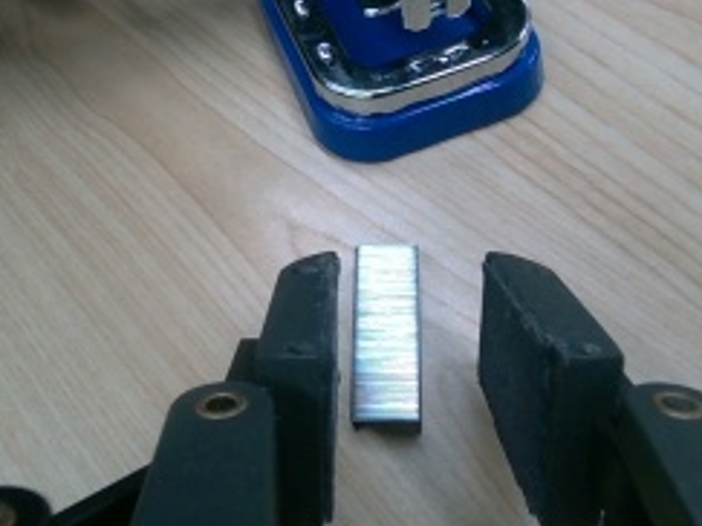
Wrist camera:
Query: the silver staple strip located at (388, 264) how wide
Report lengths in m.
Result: 0.011 m
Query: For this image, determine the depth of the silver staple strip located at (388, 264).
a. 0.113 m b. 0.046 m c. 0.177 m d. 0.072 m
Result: a
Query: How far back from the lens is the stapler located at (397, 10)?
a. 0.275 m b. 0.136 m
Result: b
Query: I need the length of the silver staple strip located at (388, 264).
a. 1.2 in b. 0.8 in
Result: a
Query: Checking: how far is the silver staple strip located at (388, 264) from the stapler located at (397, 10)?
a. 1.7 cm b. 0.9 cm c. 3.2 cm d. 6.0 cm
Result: d
